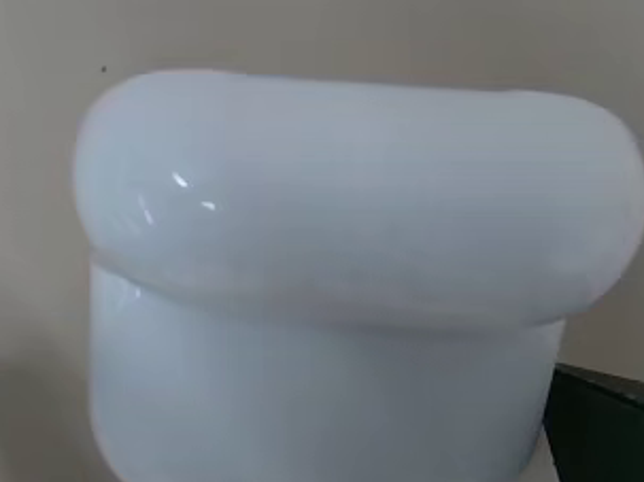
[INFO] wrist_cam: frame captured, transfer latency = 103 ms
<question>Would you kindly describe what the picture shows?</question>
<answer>A glossy white object with a wide, rounded upper section above a narrower body appears against a plain beige-grey background, with a dark object at the lower right.</answer>
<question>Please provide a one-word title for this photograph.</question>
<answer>Smoothness</answer>
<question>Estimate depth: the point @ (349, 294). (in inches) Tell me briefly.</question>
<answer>Somewhere near 3.0 inches.</answer>
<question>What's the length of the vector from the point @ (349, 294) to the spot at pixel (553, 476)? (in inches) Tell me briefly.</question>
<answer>Roughly 1.6 inches in a straight line.</answer>
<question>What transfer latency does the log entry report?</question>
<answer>The reported transfer latency is 103 ms.</answer>
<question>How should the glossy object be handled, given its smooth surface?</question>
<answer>Gently, with a secure grip</answer>
